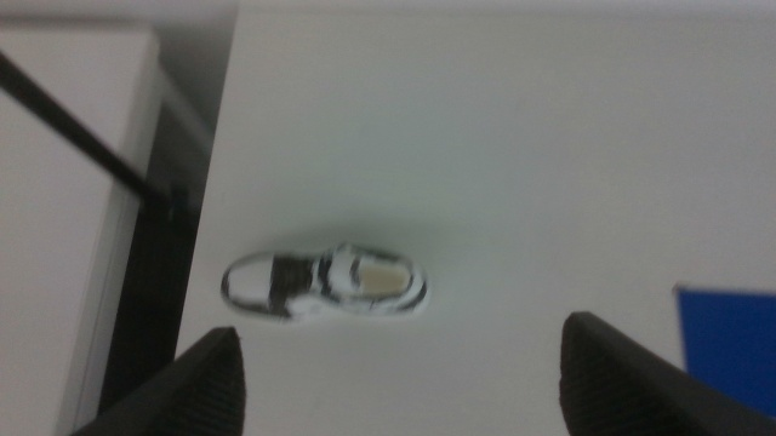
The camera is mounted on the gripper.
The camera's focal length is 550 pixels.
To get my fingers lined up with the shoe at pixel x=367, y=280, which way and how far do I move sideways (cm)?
left 1.9 cm

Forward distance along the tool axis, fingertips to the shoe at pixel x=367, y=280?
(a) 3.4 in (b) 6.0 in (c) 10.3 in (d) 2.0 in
(c)

